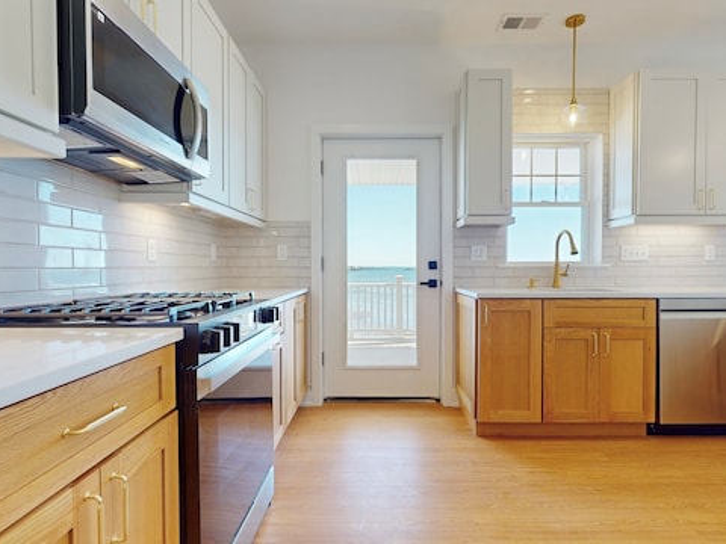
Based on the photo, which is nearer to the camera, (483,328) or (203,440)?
(203,440)

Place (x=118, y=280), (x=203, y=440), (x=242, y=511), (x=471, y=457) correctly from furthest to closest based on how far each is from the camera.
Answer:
1. (x=471, y=457)
2. (x=118, y=280)
3. (x=242, y=511)
4. (x=203, y=440)

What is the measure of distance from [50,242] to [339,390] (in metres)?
2.23

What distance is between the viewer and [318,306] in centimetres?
335

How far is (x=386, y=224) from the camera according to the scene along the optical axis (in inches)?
134

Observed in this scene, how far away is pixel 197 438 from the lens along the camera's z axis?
1.18m

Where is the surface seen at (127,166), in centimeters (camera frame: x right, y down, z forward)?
(-85, -38, 170)

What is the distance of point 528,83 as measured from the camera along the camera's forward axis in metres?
3.29

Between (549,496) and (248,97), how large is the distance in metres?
2.71

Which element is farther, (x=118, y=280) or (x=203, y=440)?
(x=118, y=280)

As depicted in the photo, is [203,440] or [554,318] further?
[554,318]

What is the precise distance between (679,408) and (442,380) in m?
1.43

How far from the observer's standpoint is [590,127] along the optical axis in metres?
3.27

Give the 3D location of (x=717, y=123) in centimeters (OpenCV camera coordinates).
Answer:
(226, -95, 292)

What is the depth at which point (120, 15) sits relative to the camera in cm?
130

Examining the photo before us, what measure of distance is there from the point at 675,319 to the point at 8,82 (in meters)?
3.10

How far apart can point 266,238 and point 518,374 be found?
1.92 m

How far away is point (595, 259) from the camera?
11.0 feet

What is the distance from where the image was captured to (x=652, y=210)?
2956 mm

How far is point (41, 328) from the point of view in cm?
115

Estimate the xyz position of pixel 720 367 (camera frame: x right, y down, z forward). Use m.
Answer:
(2.06, 0.55, 2.65)

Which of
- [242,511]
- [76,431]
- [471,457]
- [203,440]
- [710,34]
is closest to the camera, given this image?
[76,431]

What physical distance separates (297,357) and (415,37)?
2.29 metres
